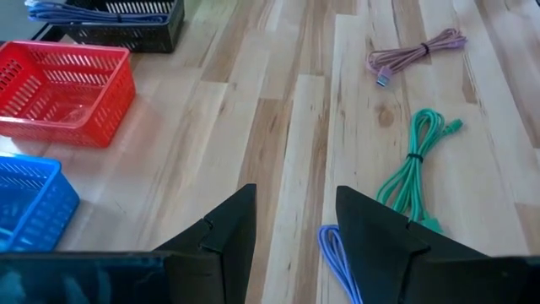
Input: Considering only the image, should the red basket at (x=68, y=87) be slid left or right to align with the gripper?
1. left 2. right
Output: 2
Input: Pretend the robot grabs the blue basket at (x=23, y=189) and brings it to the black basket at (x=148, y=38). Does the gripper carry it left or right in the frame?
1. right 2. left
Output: 1
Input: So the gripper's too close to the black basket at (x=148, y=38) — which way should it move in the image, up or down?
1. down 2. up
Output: 1
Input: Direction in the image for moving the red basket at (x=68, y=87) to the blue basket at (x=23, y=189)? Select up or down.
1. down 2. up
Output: 1
